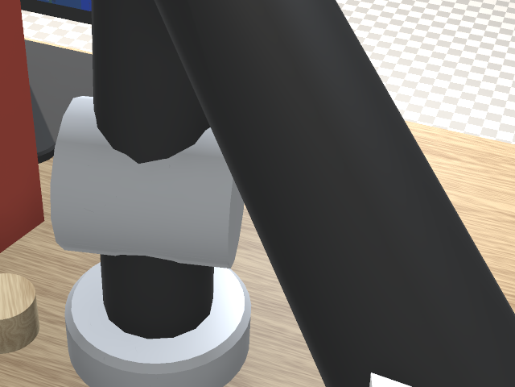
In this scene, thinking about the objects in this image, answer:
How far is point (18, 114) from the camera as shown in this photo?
61.1 centimetres

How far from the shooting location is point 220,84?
337 mm

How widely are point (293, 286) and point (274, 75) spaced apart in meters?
0.072

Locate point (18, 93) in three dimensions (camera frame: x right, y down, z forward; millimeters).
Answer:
(-151, -63, 605)

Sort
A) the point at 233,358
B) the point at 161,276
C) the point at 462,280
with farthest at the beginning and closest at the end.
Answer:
the point at 233,358, the point at 161,276, the point at 462,280

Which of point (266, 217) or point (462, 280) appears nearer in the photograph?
point (462, 280)

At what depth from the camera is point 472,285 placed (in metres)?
0.286

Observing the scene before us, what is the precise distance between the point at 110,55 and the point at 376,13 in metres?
2.302

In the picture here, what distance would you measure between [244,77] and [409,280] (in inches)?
3.73

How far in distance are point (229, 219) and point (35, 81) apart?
398mm

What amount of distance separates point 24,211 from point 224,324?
18.5cm

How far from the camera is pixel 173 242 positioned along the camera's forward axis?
0.482 m

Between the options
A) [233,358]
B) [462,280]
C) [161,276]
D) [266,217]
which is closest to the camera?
[462,280]

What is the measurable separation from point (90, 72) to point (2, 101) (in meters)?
0.240

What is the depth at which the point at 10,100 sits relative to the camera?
0.600 metres

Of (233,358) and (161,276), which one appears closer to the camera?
(161,276)

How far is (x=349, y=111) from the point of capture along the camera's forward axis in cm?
31.5

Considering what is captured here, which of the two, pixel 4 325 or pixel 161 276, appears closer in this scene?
pixel 161 276

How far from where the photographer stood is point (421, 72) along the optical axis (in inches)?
94.78

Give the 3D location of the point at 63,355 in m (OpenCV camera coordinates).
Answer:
(-0.116, 0.096, 0.571)

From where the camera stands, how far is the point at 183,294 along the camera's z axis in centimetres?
52.4

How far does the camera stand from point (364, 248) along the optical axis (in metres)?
0.290

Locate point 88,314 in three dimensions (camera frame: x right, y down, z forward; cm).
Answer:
(-9.7, 6.9, 55.0)
